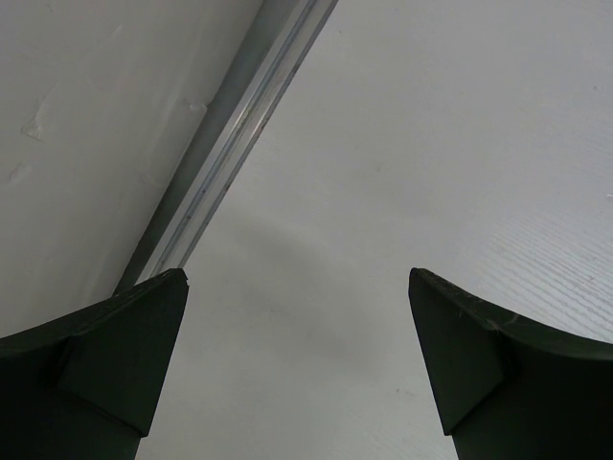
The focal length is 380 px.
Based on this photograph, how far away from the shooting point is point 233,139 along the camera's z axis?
353 mm

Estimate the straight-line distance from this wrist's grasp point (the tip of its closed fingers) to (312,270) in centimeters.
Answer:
14.6

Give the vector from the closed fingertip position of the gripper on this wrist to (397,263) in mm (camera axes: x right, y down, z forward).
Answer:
(71, 4, 130)

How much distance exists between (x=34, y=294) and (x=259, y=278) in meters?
0.195

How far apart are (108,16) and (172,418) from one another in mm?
310

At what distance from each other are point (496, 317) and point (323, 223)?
21.1 centimetres

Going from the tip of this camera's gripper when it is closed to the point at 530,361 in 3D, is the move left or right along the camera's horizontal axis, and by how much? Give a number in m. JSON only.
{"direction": "right", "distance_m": 0.046}

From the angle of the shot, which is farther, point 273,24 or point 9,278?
point 273,24

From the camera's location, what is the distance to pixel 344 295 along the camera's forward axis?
0.941ft

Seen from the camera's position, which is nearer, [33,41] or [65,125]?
[33,41]

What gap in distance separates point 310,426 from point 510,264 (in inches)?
7.43

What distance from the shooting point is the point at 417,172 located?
282 mm

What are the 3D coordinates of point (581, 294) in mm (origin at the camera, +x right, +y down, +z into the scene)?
(181, 39, 246)

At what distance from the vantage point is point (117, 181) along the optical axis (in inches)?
13.18

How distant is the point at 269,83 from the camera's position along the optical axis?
0.339 m

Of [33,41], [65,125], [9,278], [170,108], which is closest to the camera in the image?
[33,41]

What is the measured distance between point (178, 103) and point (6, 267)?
19.8cm

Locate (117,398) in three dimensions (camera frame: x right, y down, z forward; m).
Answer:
(-0.051, 0.043, 0.099)

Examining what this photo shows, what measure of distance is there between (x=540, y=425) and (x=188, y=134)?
15.32 inches

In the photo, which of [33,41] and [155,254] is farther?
[155,254]

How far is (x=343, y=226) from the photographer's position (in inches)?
11.51

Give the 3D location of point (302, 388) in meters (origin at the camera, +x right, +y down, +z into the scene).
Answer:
(-0.005, 0.118, 0.288)

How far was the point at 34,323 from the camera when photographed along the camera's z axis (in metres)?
0.333

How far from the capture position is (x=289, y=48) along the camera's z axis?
0.334 meters

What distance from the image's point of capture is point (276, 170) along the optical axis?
1.023 feet

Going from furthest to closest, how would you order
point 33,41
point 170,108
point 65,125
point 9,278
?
point 170,108, point 9,278, point 65,125, point 33,41

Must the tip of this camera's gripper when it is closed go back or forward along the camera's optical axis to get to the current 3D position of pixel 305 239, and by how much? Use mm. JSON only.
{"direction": "forward", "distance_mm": 150}
